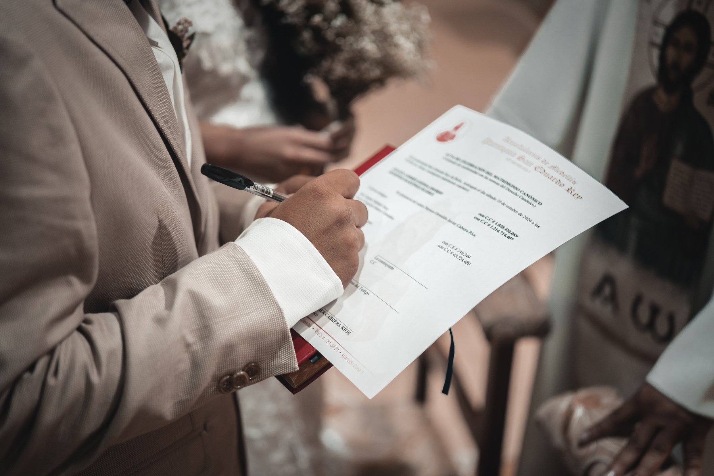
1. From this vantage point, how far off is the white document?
Around 473 mm
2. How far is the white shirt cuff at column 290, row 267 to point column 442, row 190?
Around 176 mm
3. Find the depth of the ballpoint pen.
Around 464 mm
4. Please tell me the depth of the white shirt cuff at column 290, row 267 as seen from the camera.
Around 423 mm
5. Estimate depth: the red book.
Around 439 mm
